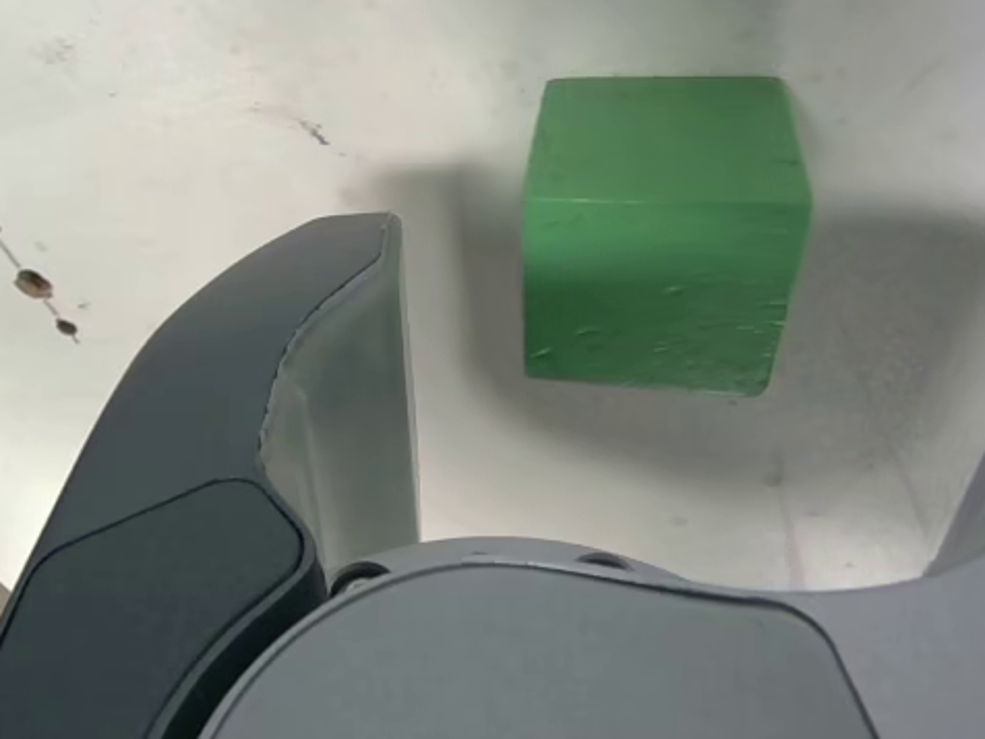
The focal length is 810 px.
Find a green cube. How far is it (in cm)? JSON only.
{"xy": [665, 230], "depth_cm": 11.9}
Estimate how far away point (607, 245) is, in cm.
12.2
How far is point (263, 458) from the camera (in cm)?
7.8
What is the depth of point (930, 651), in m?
0.053
